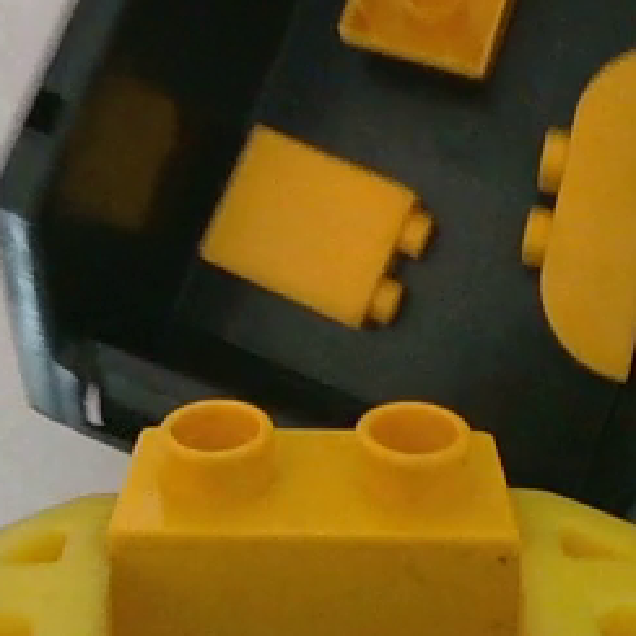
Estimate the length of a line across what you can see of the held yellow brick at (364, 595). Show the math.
Physical size: about 2.9 cm
Edges: (110, 595), (520, 595)
Size in pixels = 520 - 110 = 410 px
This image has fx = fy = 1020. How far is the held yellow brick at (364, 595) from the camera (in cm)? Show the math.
Distance from the camera = focal length * physical size / size in pixels = 1020 * 2.9 / 410 = 7.2 cm
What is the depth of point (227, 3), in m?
0.202
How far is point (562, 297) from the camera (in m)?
0.192
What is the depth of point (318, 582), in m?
0.075
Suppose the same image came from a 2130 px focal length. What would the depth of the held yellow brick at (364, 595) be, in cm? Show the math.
Distance from the camera = focal length * physical size / size in pixels = 2130 * 2.9 / 410 = 15.1 cm
